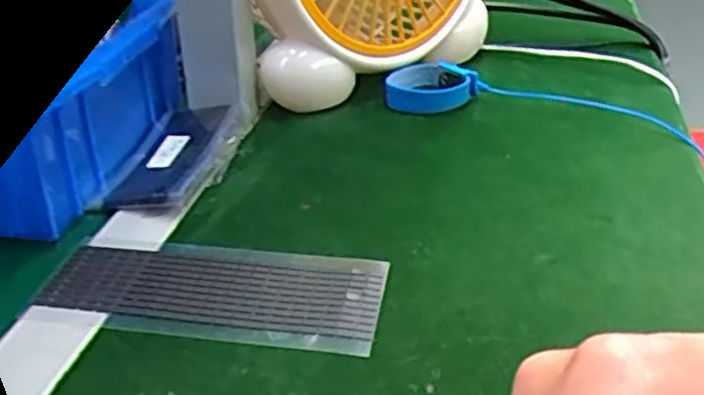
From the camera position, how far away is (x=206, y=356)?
330 millimetres

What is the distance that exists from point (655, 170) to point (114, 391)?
34.2 cm

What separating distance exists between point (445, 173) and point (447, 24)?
178 millimetres

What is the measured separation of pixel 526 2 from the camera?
0.667 m

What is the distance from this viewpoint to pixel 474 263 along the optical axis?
0.386 metres

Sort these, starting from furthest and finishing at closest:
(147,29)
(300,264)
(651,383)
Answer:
(147,29), (300,264), (651,383)

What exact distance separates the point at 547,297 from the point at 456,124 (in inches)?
7.88

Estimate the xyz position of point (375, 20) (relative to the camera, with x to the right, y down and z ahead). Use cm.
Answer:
(2.0, -14.9, 63.5)

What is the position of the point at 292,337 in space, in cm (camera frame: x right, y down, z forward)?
(-2.7, 6.3, 34.0)

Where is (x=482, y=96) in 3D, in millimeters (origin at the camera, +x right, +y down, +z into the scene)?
(96, -75, 557)

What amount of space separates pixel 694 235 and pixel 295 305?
0.218 m

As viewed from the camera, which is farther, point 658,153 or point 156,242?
point 658,153

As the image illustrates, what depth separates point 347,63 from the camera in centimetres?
54.3

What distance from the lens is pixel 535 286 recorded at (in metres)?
0.368

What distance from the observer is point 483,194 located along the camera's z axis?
0.443m

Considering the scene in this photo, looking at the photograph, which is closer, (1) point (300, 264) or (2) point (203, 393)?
(2) point (203, 393)

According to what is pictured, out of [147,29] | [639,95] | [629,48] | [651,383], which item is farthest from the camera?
[629,48]

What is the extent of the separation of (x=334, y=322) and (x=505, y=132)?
0.226 metres

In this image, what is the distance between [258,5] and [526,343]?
0.307 m

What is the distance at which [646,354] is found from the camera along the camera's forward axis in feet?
0.412

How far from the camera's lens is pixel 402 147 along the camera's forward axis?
19.63 inches

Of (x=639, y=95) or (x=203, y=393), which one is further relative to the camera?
(x=639, y=95)

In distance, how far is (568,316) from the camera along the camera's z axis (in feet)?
1.140
